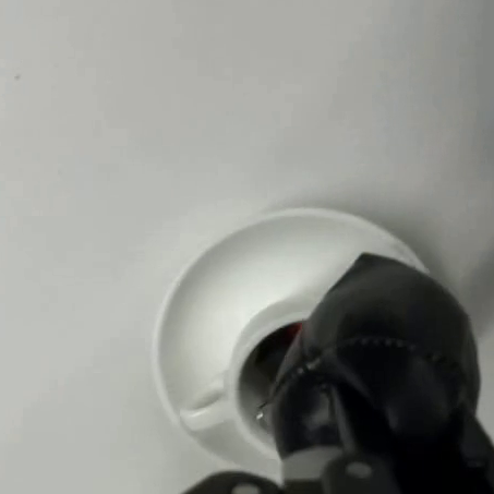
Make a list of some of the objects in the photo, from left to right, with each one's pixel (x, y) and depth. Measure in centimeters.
white cup: [228, 408], 29.9 cm
white saucer: [282, 257], 31.2 cm

